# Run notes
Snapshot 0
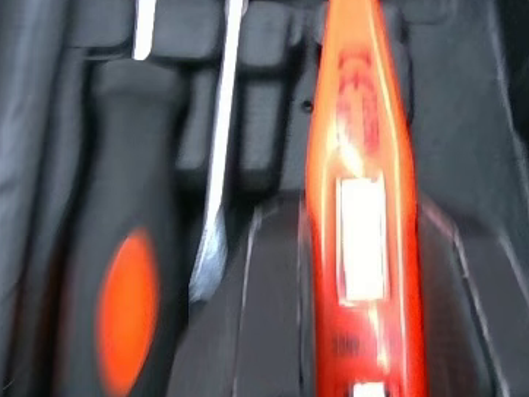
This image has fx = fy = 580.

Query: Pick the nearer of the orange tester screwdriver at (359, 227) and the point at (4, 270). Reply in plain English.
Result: Between the orange tester screwdriver at (359, 227) and the point at (4, 270), the one more in the foreground is the orange tester screwdriver at (359, 227).
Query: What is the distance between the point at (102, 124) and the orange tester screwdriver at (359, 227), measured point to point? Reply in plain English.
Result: The Euclidean distance from the point at (102, 124) to the orange tester screwdriver at (359, 227) measures 8.0 cm.
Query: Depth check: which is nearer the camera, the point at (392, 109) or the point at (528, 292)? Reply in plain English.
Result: Comparing how far the point at (392, 109) and the point at (528, 292) are from the camera, the nearer is the point at (528, 292).
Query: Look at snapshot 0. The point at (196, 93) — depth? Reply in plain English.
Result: From the lens, the point at (196, 93) is about 14.7 cm away.
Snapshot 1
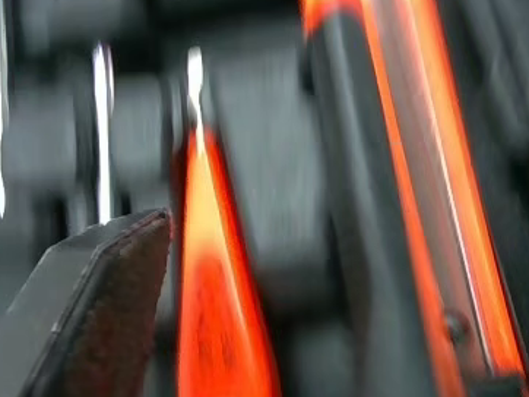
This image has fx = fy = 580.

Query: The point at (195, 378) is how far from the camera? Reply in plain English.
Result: The point at (195, 378) appears at a camera distance of 11.2 cm.
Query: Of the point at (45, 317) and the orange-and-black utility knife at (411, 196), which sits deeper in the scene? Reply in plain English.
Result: Of the point at (45, 317) and the orange-and-black utility knife at (411, 196), the more distant from the viewpoint is the orange-and-black utility knife at (411, 196).
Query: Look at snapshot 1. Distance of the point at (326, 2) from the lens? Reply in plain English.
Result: From the lens, the point at (326, 2) is about 12.5 cm away.
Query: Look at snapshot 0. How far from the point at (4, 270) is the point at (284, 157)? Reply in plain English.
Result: Measured in 3D, the distance from the point at (284, 157) to the point at (4, 270) is 6.7 cm.
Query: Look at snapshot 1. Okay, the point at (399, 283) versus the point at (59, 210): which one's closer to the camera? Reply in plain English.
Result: Weighing the point at (399, 283) against the point at (59, 210) for camera distance, the nearer is the point at (399, 283).
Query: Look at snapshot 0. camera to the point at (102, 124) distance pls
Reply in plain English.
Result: By my estimate, the point at (102, 124) is 14.2 cm from the camera.
